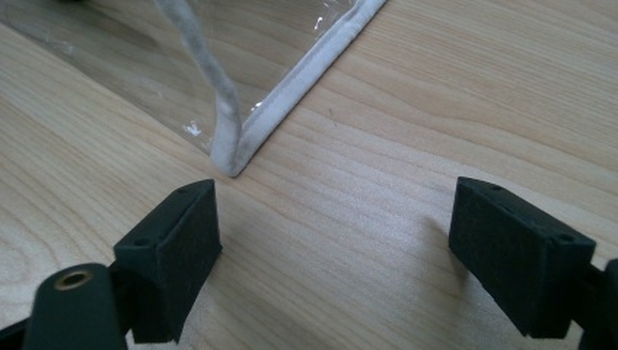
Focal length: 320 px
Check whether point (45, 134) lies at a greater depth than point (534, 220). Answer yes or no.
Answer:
Yes
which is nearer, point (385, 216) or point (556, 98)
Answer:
Point (385, 216)
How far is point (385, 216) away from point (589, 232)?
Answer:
0.069 metres
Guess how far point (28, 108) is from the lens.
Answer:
0.131 metres
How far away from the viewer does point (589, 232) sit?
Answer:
0.106 metres
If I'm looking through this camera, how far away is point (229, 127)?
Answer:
0.105 metres
